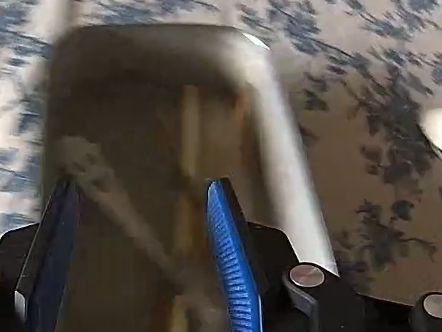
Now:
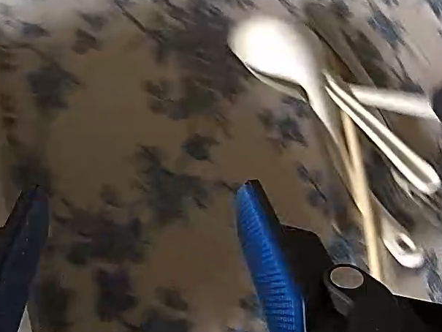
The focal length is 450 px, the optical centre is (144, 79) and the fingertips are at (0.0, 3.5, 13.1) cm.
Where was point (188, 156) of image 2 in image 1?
[395, 214]
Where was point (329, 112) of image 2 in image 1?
out of view
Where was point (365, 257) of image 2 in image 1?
out of view
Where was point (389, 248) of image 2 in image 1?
out of view
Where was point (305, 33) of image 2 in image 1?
out of view
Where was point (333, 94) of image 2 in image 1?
out of view
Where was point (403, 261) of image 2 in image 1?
out of view
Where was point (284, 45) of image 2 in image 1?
out of view
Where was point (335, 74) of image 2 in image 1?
out of view
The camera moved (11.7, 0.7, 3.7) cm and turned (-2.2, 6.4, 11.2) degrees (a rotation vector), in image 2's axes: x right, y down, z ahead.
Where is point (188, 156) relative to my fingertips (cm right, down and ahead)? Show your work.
In image 1: (395, 214)
Lens distortion: too large to triangulate
Depth by eye ≈ 21.8 cm
Right of the camera = (x - centre x) × depth / focal length = (188 - 144) × 21.8 / 450 = 2.1 cm
Down from the camera = (y - centre y) × depth / focal length = (156 - 79) × 21.8 / 450 = 3.7 cm
From the fingertips = (right, down, depth) - fingertips = (2.1, 3.7, 21.8) - (0.0, 3.5, 13.1) = (2.1, 0.2, 8.7) cm
Between the fingers? no
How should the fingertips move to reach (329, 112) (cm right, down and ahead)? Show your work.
In image 1: out of view, so can't triangulate
Depth by eye ≈ 22.1 cm
Right of the camera ≈ 9.7 cm
Down from the camera ≈ 1.7 cm
From the fingertips = (right, down, depth) - fingertips = (9.7, 1.7, 22.1) - (0.0, 3.5, 13.1) = (9.7, -1.8, 9.0) cm
Between the fingers? no
